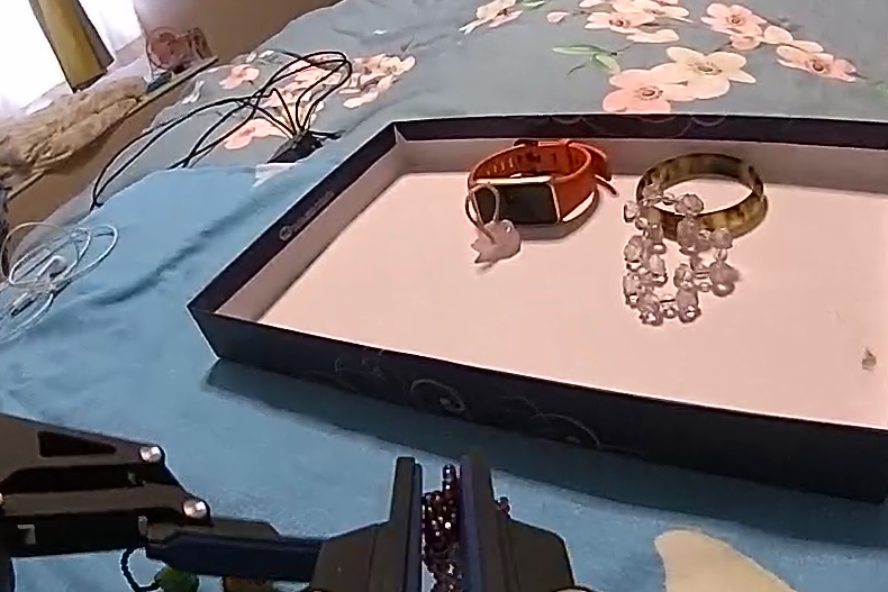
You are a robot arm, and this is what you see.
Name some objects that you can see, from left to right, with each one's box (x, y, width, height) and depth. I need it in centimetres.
1. red smartwatch: [466, 139, 144, 88]; 31.9 cm
2. gold ring: [636, 153, 132, 85]; 28.1 cm

